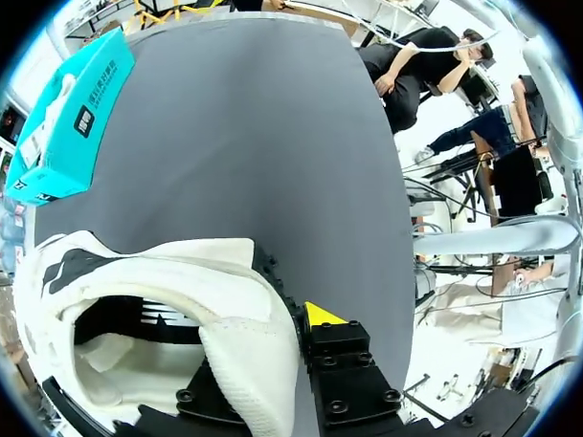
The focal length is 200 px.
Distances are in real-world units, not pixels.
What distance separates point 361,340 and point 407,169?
1.66 m

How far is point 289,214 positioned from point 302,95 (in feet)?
0.88

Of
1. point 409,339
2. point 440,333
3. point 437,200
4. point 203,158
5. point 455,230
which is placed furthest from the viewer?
point 455,230

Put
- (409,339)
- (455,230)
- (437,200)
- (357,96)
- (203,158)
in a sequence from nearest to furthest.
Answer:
(203,158)
(409,339)
(357,96)
(437,200)
(455,230)

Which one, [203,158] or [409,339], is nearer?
[203,158]

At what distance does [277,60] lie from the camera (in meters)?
0.39

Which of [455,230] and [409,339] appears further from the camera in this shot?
[455,230]

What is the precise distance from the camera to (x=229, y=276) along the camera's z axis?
3.34 inches

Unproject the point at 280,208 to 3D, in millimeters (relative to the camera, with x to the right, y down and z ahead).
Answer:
(-19, -16, 333)

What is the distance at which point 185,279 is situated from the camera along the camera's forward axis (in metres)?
0.07

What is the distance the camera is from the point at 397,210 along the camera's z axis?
38.7cm

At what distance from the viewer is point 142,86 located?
30.8cm

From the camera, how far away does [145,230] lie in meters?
0.28

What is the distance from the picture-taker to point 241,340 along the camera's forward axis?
2.50 inches

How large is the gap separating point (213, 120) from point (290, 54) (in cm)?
29.7

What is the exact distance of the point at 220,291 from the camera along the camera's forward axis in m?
0.08

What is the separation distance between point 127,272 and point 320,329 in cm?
9.1

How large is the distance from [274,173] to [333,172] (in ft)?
0.36

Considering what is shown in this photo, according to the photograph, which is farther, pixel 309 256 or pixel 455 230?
pixel 455 230

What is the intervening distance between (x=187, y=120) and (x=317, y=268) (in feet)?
1.20

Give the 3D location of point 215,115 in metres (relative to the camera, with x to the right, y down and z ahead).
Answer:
(-0.144, -0.201, 0.335)

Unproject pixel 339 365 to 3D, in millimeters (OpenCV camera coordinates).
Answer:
(19, 58, 63)

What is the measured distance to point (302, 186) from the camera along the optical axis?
348 millimetres
